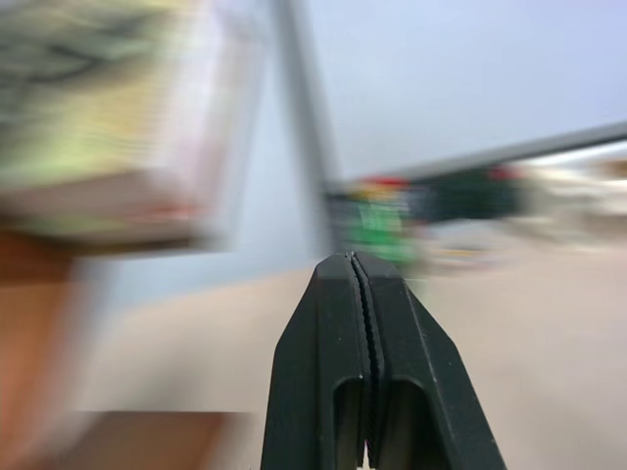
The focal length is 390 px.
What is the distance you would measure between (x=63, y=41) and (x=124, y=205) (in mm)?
70

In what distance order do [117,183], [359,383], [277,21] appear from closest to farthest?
[359,383], [117,183], [277,21]

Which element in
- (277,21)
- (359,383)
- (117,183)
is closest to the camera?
(359,383)

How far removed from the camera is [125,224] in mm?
157

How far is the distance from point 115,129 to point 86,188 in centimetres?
2.3

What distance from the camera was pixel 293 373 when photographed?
61 mm

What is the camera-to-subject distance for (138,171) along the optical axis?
12.8 centimetres

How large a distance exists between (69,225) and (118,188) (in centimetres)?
4.0

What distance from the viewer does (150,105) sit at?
13.5 centimetres

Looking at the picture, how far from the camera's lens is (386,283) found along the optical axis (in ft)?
0.249

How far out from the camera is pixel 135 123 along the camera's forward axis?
0.133 m

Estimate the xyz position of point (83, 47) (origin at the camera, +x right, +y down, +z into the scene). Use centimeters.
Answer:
(-9.0, -7.4, 14.8)

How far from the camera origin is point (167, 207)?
5.75 inches

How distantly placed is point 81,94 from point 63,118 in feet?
0.039

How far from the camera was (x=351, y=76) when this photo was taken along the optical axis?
0.812 m

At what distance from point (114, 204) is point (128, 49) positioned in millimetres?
61

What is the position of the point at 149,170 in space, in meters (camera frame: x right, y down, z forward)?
(-0.055, -0.022, 0.129)

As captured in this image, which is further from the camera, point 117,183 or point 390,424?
point 117,183

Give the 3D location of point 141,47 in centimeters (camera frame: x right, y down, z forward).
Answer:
(-6.6, -7.3, 14.7)

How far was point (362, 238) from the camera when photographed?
0.481 metres

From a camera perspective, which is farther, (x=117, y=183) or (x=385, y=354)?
(x=117, y=183)

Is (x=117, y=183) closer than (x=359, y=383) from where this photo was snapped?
No

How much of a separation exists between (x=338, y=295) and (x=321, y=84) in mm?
818
